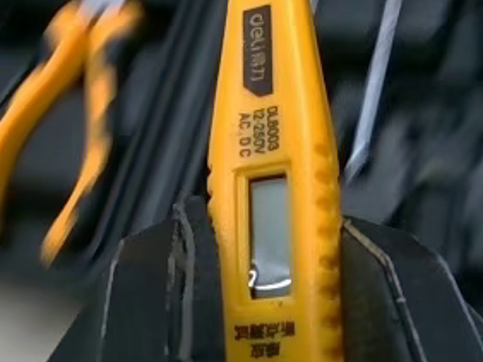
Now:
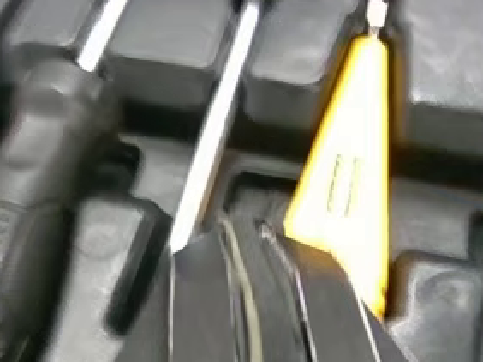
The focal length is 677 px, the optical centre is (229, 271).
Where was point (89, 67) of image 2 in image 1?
hidden
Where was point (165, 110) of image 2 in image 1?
[349, 57]
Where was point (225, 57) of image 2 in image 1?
[383, 21]
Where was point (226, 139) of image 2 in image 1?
[387, 70]
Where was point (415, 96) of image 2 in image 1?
out of view
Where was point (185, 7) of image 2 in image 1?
out of view
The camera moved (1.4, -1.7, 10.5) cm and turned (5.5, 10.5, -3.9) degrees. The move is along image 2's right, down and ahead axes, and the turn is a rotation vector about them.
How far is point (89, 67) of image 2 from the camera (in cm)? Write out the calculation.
Same point in image 1: hidden, so can't triangulate
Depth by eye ~ 12.7 cm
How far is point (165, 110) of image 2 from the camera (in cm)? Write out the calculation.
Same point in image 1: (349, 57)
Lens distortion: small
Corrected for the turn = (349, 57) rotated by (-5.5, -10.5, 3.9) degrees = (234, 134)
Disparity in x = 234 - 165 = 69 px
Pixels from centre = 234 - 229 = 5 px
Depth = (focal length * move right - pixels from centre * move ahead) / disparity = (677 * 1.4 - 5 * 10.5) / 69 = (947.8 - 52.5) / 69 = 895.3 / 69 = 13.0 cm
